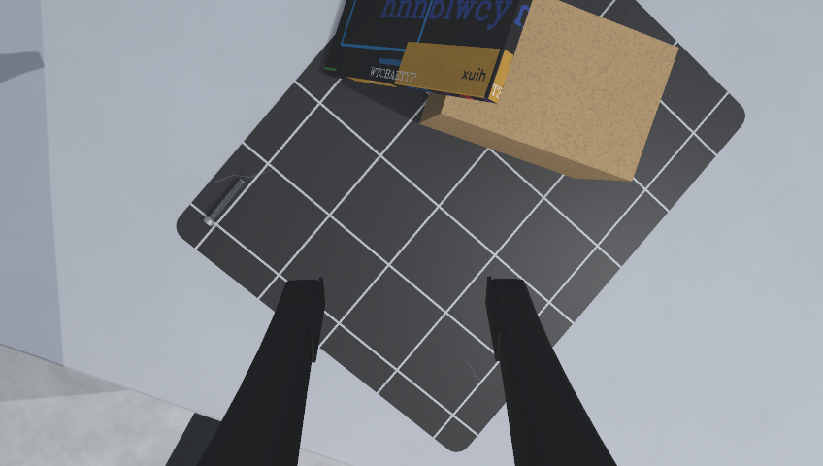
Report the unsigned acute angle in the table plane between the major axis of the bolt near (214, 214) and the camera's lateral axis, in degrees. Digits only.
50

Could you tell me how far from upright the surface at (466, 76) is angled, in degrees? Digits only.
35

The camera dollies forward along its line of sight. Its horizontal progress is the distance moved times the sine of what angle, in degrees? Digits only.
9

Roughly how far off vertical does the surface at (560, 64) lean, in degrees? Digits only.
90

